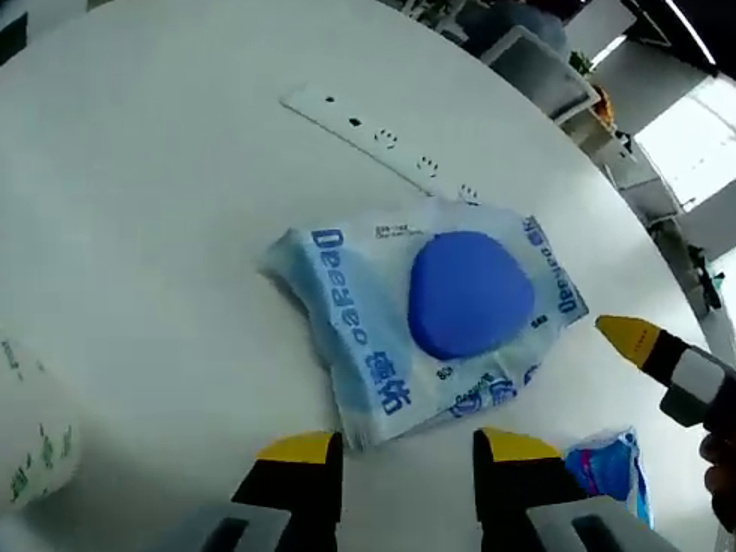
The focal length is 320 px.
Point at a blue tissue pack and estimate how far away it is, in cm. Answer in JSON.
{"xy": [350, 269], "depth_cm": 17.3}
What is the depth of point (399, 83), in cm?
35.7
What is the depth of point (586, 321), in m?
0.346
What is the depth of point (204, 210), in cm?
15.9
